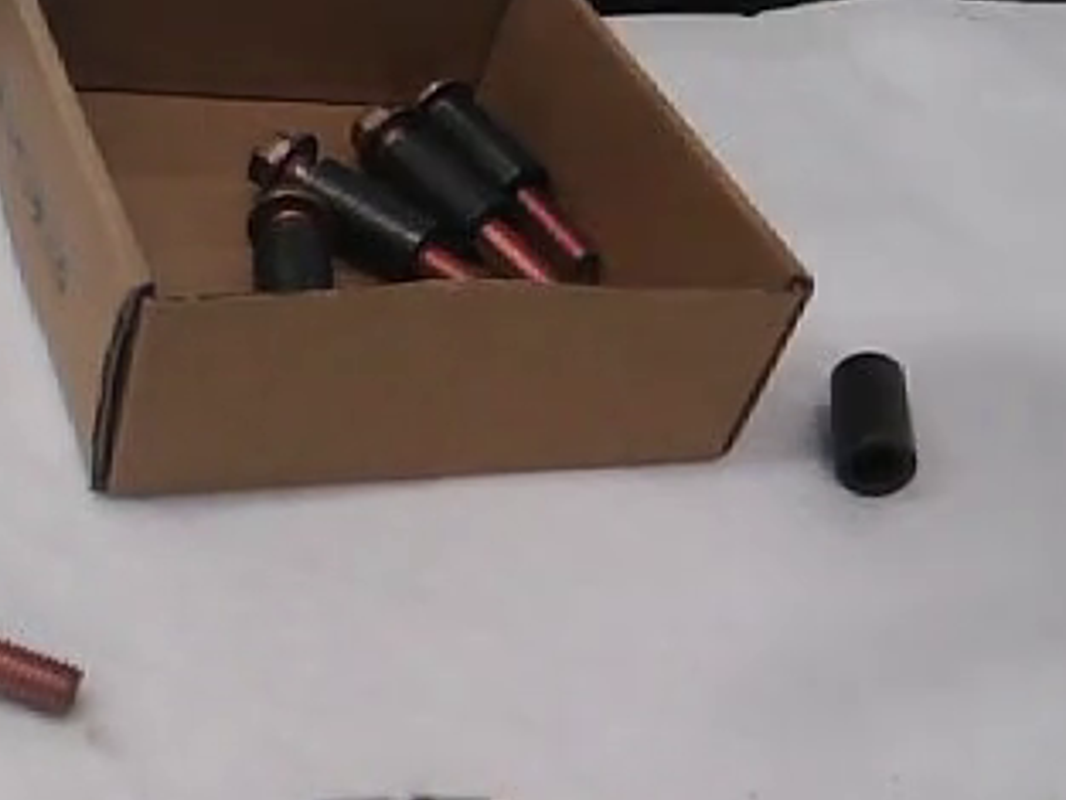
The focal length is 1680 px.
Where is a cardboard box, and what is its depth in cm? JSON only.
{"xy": [144, 45], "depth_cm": 43.2}
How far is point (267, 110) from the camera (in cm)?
44.9
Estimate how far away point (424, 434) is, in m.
0.345
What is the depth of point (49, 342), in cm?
35.2
